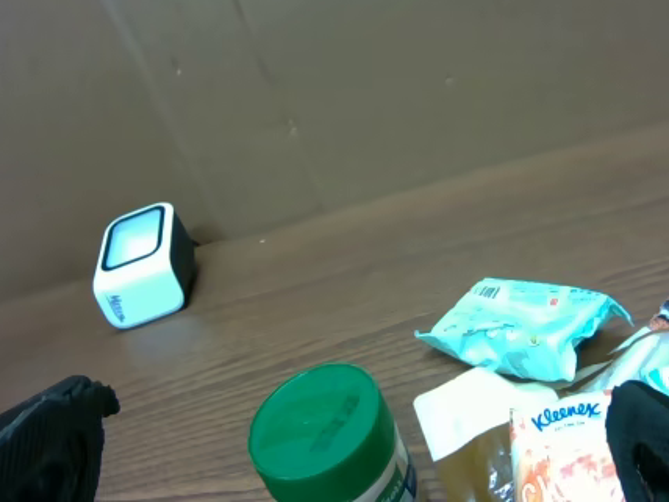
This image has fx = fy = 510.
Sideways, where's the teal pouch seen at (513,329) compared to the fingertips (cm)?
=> Right 8.9 cm.
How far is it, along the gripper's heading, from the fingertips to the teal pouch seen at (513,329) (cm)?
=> Around 18.6 cm.
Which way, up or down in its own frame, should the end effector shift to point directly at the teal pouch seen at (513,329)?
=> Down.
